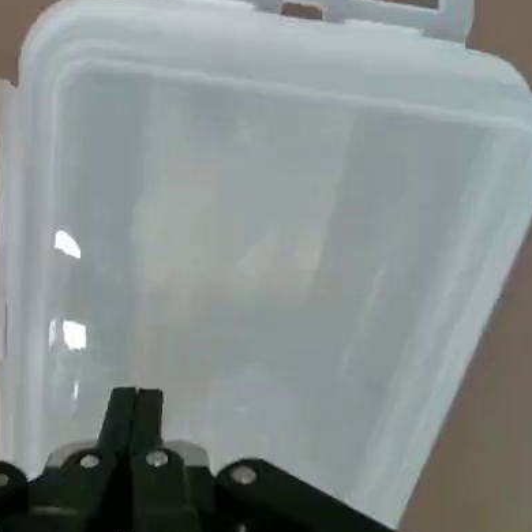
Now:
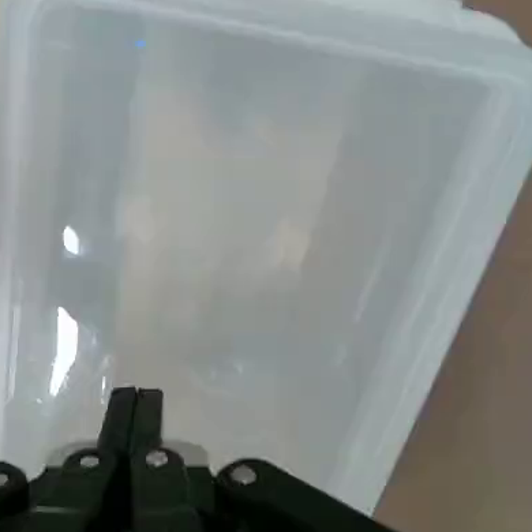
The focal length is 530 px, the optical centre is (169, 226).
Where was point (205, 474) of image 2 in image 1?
on the gripper
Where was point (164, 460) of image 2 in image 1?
on the gripper
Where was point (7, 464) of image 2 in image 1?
on the gripper
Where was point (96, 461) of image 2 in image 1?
on the gripper
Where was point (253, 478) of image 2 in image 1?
on the gripper
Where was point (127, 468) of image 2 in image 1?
on the gripper
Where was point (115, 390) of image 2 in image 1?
on the gripper
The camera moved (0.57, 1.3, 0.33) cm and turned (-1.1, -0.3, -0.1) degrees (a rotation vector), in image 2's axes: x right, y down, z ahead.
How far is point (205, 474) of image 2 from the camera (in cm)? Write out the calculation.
Same point in image 1: it moves with the camera, so can't triangulate
Depth ≈ 11.1 cm
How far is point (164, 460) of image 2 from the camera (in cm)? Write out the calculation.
Same point in image 1: it moves with the camera, so can't triangulate
Depth ≈ 10.7 cm
